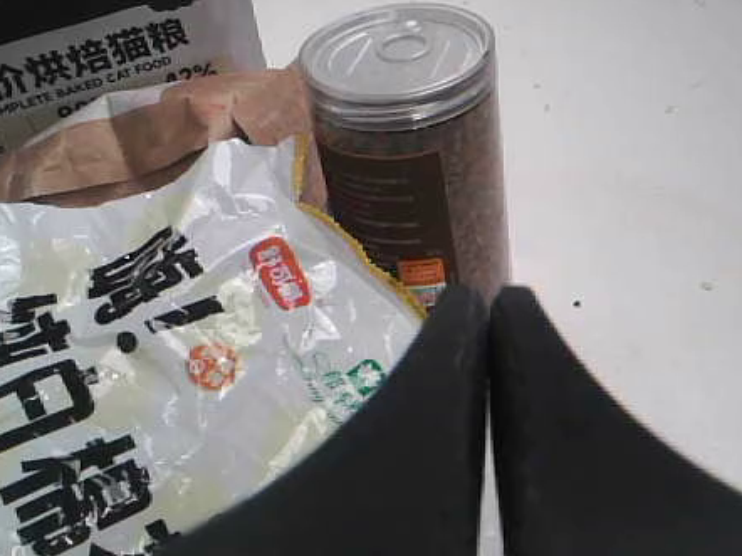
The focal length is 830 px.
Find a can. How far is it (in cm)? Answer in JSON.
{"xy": [407, 130], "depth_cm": 27.1}
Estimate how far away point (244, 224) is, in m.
0.222
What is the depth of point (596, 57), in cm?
57.1
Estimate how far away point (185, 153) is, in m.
0.308
